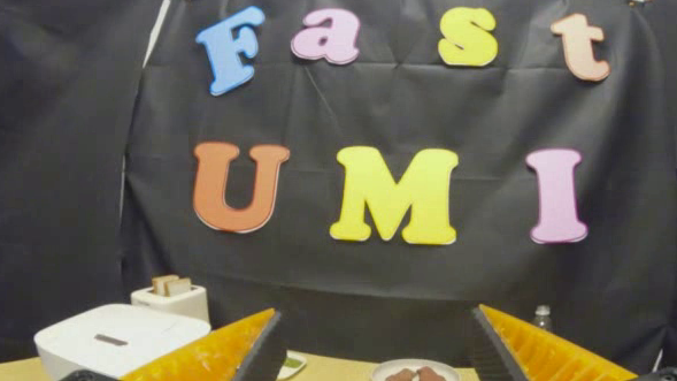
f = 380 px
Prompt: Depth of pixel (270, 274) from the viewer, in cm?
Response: The estimated depth of pixel (270, 274) from the camera is 106.2cm.

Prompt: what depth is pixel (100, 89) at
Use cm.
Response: From where the picture was taken, pixel (100, 89) is about 105.5cm away.

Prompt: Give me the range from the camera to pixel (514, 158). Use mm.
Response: From the viewpoint of this photo, pixel (514, 158) is 975mm away.

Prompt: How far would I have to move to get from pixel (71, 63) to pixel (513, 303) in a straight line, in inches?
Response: The 3D distance between pixel (71, 63) and pixel (513, 303) comes to 66.4in.

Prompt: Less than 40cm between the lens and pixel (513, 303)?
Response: No.

